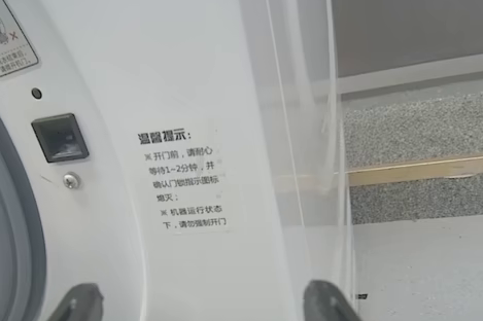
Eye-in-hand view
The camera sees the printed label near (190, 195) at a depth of 0.22 meters.
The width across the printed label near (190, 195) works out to 0.04 meters.
